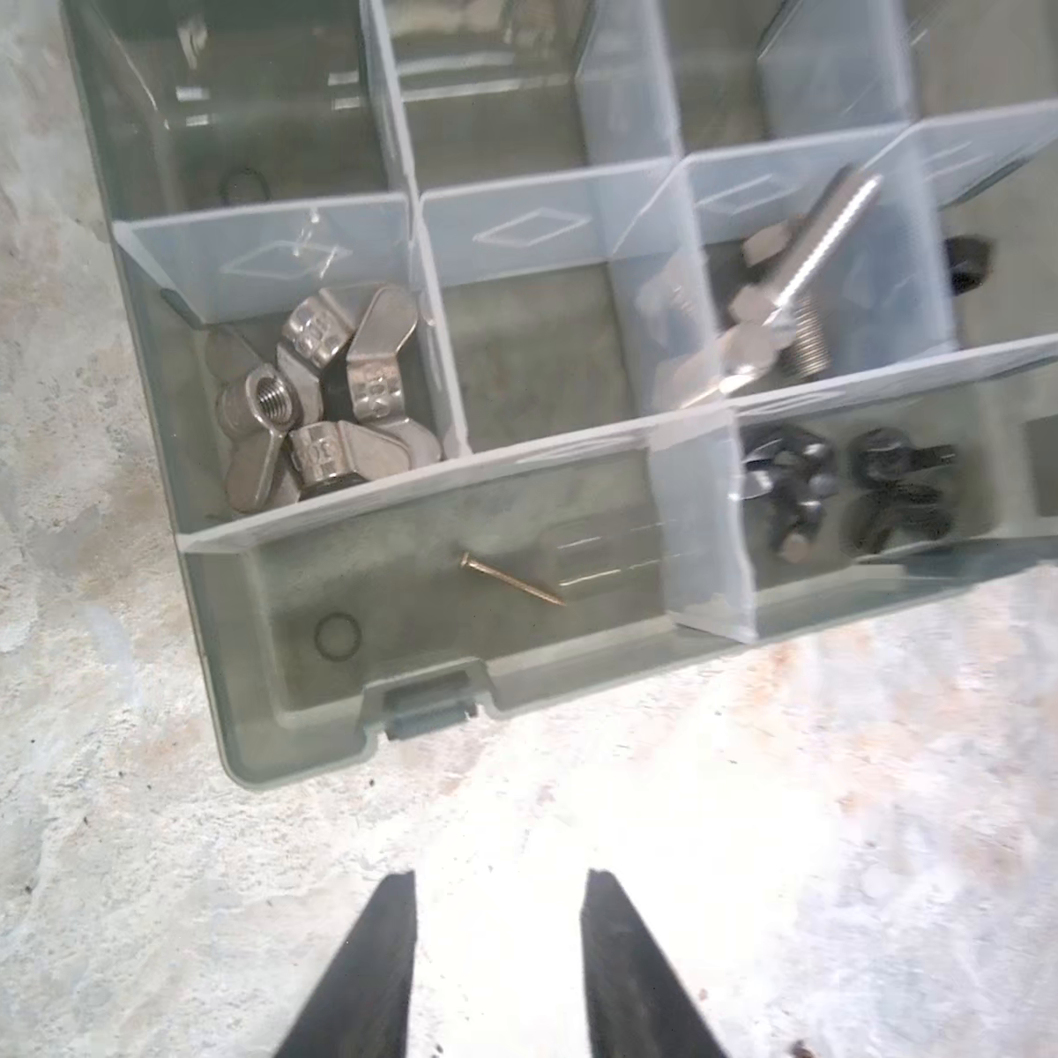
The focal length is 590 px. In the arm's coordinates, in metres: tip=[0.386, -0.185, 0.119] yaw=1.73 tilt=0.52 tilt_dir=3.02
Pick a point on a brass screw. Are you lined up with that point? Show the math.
Brass screw: at (466, 563)
Going straight down, the gripper lands at: (443, 732)
Gap right in the image ≈ 0.008 m
Gap up in the image ≈ 0.055 m
Image right, in the arm's axes = (cos(yaw), sin(yaw)) = (cos(1.73), sin(1.73)) = (-0.159, 0.987)
Image up, in the arm's axes = (-sin(yaw), cos(yaw)) = (-0.987, -0.159)
Move = gap right × image right + gap up × image up = 0.008 × (-0.159, 0.987) + 0.055 × (-0.987, -0.159) = (-0.056, -0.001) m
Target = tip + move = (0.386, -0.185) + (-0.056, -0.001) = (0.330, -0.186) m
Length of the move = √((-0.056)² + (-0.001)²) = 0.056 m
Lined up (within 0.02 m)? 0.056 ≥ 0.02, so no
